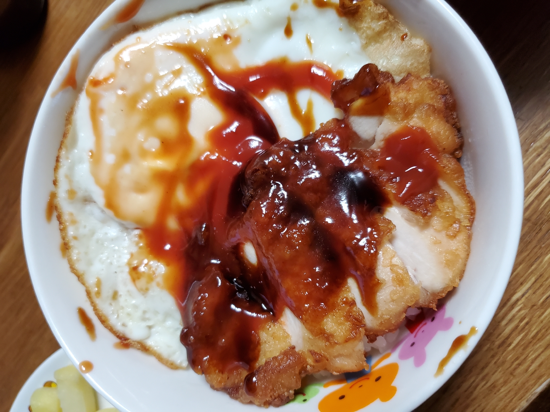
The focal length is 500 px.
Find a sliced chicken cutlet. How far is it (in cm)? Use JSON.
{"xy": [395, 155], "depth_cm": 15.4}
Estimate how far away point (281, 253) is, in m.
0.156
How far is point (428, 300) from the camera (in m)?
0.153
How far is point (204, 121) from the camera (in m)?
0.174
